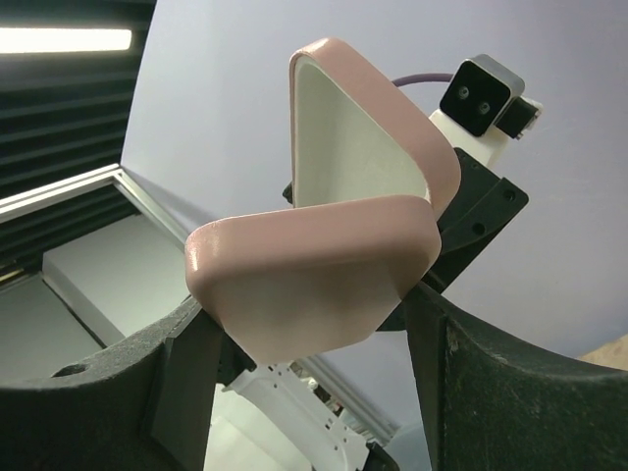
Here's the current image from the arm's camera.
### Could you work out the distance between the point at (373, 142) and the point at (566, 89) in cm? Leave out the unit.
42.0

### Is the point at (514, 425) or is the point at (73, 122) the farther one from the camera?
point at (73, 122)

### Compute the depth difference, the point at (101, 86) minus the point at (581, 342). (in cm) Leave out the unit.
160.7

### Does the point at (566, 89) lie farther from the camera than the point at (221, 317)? (yes/no)
Yes.

### Does the gap between the lens and the point at (373, 142) exceed 40 centimetres? (yes/no)
No.

### Measure the straight-line distance from the point at (581, 342) to the point at (73, 122). (in cm) Leave out the unit.
253.7

